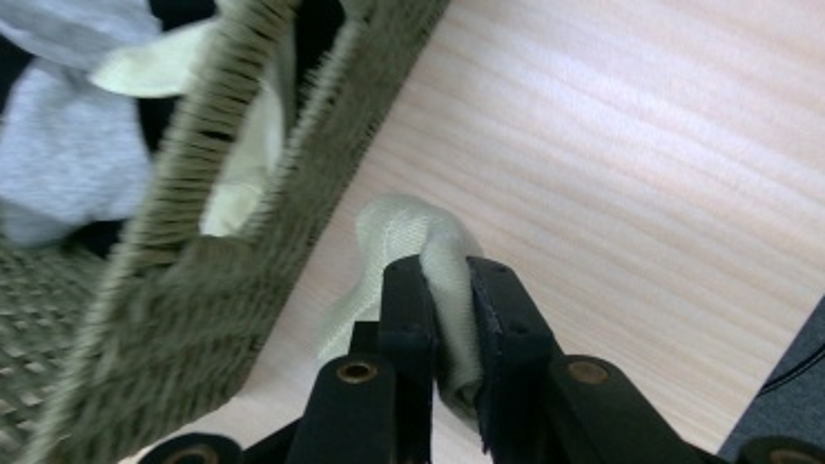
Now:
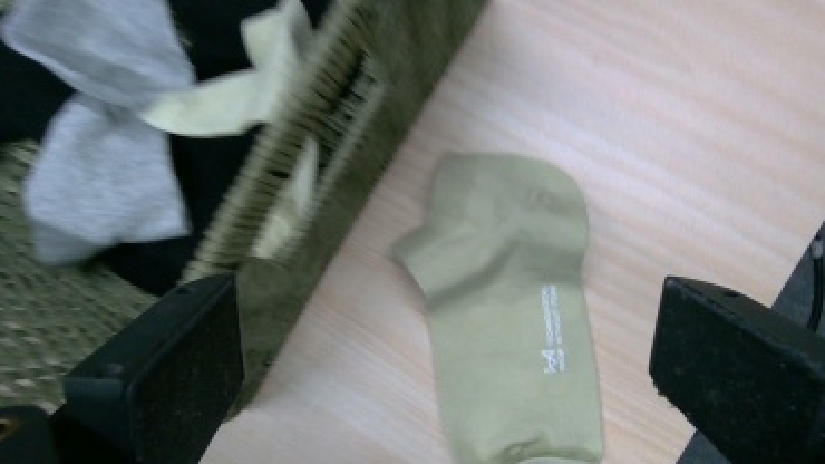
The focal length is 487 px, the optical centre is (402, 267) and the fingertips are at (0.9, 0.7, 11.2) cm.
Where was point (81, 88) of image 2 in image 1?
[33, 50]
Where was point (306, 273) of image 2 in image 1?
[287, 249]
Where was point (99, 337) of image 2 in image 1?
[75, 324]
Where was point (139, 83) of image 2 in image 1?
[99, 42]
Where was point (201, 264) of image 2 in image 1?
[127, 247]
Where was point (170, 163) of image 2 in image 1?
[140, 132]
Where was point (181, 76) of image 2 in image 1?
[147, 33]
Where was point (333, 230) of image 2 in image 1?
[316, 202]
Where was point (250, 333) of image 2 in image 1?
[219, 319]
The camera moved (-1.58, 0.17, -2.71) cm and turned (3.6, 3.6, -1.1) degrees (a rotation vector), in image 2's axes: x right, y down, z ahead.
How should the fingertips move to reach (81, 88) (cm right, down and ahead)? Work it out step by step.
Same point in image 1: (33, 50)
Lens distortion: small
With the camera's turn undone = (33, 50) rotated by (-3.6, -3.6, 1.1) degrees = (-3, 68)
Shift in x = -3 - 81 = -84 px
Pixels from centre = -3 - 402 = -405 px
Depth = (focal length · move right - pixels from centre · move ahead) / shift = (487 · (-1.58) - (-405) · (-2.71)) / (-84) = (-769.46 - 1097.55) / (-84) = -1867.01 / (-84) = 22.2 cm
Right of the camera ≈ -14.8 cm
Down from the camera ≈ -8.3 cm
Offset = (right, down, depth) - fingertips = (-14.8, -8.3, 22.2) - (0.9, 0.7, 11.2) = (-15.7, -9.0, 11.0) cm
Between the fingers? no
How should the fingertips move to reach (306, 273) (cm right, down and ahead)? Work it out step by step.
Same point in image 1: (287, 249)
Lens distortion: small
With the camera's turn undone = (287, 249) rotated by (-3.6, -3.6, 1.1) degrees = (254, 277)
Shift in x = 254 - 306 = -52 px
Pixels from centre = 254 - 402 = -148 px
Depth = (focal length · move right - pixels from centre · move ahead) / shift = (487 · (-1.58) - (-148) · (-2.71)) / (-52) = (-769.46 - 401.08) / (-52) = -1170.54 / (-52) = 22.5 cm
Right of the camera = (x - centre x) · depth / focal length = (306 - 402) · 22.5 / 487 = -4.4 cm
Down from the camera = (y - centre y) · depth / focal length = (273 - 267) · 22.5 / 487 = 0.3 cm
Offset = (right, down, depth) - fingertips = (-4.4, 0.3, 22.5) - (0.9, 0.7, 11.2) = (-5.3, -0.4, 11.3) cm
Between the fingers? no
